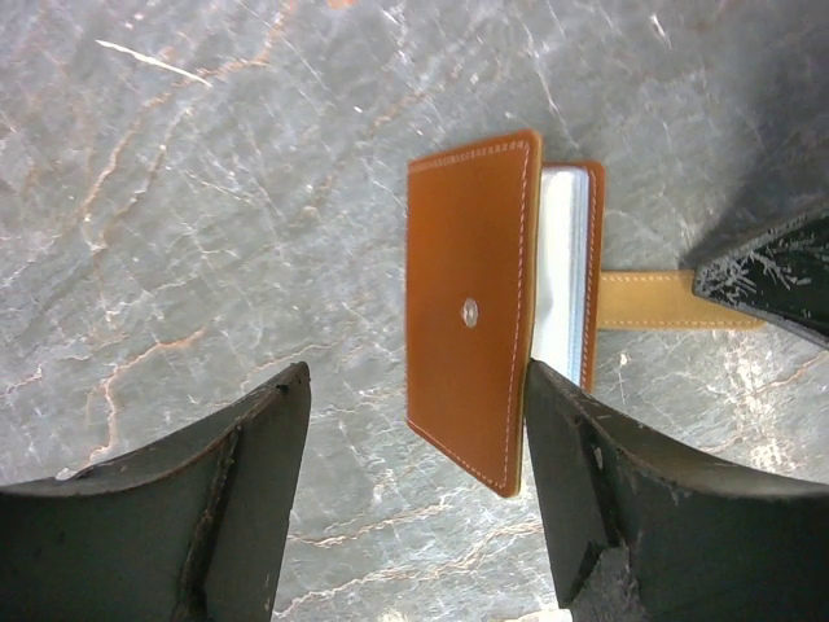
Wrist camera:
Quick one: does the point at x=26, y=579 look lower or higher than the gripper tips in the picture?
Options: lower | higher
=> lower
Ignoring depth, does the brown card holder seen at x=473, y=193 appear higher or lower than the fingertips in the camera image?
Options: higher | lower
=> higher
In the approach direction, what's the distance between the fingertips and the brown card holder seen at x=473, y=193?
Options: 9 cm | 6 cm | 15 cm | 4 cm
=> 6 cm
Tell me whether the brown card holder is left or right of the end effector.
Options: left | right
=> right
